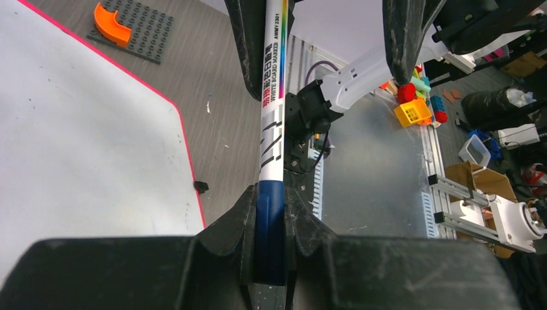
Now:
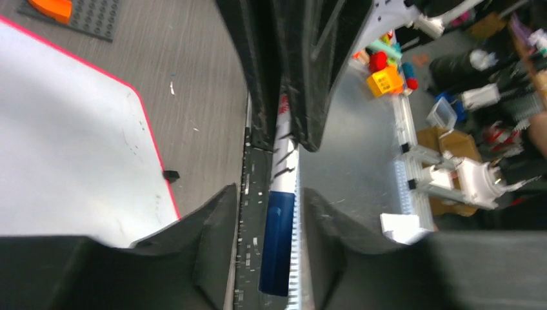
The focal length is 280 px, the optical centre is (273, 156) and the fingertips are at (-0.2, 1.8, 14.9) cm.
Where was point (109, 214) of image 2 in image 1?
[145, 216]
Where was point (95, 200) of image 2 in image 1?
[134, 202]
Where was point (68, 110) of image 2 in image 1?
[119, 119]
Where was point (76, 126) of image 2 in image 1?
[123, 135]
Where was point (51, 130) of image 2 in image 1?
[103, 135]
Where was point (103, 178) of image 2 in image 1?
[142, 182]
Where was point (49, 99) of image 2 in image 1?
[105, 108]
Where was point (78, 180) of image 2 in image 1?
[121, 182]
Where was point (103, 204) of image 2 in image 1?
[140, 206]
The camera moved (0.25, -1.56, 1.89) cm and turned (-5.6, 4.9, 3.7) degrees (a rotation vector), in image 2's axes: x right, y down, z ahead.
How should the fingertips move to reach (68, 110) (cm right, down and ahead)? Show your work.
Same point in image 1: (119, 119)
Lens distortion: small, but there's too little parallax to triangulate reliably
Estimated depth ≈ 29.1 cm
Right of the camera ≈ -21.7 cm
Down from the camera ≈ -4.9 cm
From the fingertips = (right, down, depth) - fingertips = (-21.7, -4.9, 29.1) - (-0.2, 1.8, 14.9) = (-21.5, -6.7, 14.2) cm
Between the fingers? no
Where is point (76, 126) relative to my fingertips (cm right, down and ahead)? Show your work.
Same point in image 1: (123, 135)
Lens distortion: small, but there's too little parallax to triangulate reliably
Estimated depth ≈ 29.4 cm
Right of the camera ≈ -21.0 cm
Down from the camera ≈ -3.2 cm
From the fingertips = (right, down, depth) - fingertips = (-21.0, -3.2, 29.4) - (-0.2, 1.8, 14.9) = (-20.8, -5.0, 14.5) cm
Between the fingers? no
